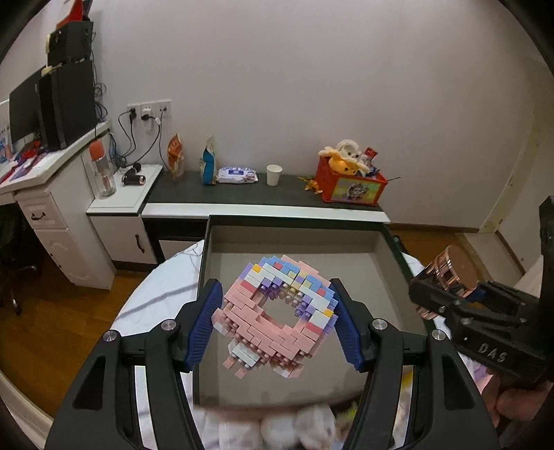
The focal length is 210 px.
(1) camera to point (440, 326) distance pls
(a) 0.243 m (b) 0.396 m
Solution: a
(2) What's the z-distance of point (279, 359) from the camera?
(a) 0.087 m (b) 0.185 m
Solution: a
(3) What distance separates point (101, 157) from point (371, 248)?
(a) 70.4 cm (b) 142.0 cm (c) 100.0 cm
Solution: c
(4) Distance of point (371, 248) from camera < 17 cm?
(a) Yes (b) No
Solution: b
